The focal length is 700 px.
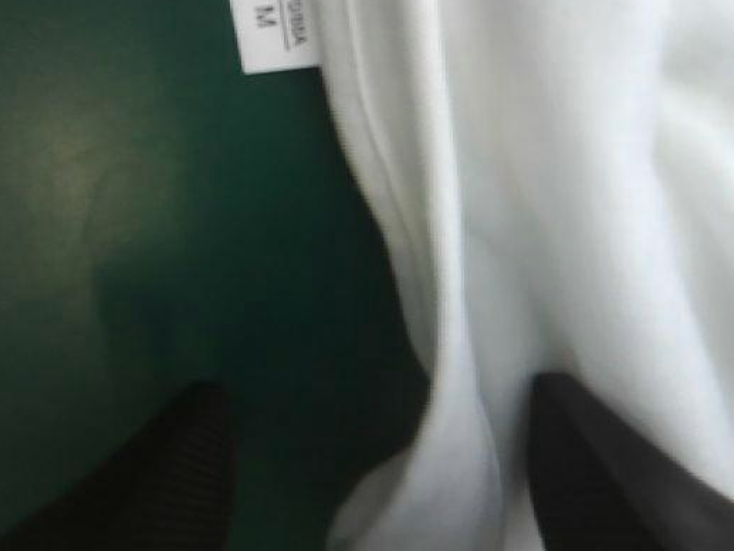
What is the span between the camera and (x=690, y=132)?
0.353 ft

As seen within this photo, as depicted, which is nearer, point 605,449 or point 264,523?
point 605,449

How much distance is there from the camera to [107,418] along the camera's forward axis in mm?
127

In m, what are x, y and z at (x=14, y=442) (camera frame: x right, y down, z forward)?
(-0.063, 0.030, 0.129)

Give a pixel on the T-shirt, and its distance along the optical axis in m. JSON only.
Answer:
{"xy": [608, 193], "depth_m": 0.105}

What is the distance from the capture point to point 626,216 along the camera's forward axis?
10.6 cm

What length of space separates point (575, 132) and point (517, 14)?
0.020 meters

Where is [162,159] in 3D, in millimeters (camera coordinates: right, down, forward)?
(-33, -19, 113)

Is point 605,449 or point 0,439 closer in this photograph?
point 605,449

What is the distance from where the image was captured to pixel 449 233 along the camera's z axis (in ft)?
0.345

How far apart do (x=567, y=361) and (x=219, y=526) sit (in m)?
0.061

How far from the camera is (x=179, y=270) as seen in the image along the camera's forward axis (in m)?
0.118

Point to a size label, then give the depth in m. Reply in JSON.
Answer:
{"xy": [270, 22], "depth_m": 0.105}

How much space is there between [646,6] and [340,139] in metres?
0.050

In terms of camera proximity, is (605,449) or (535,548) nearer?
(605,449)

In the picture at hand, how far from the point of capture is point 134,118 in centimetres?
11.1

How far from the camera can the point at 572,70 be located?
101 millimetres

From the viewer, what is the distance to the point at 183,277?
0.119m

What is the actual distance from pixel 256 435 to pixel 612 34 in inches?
3.53
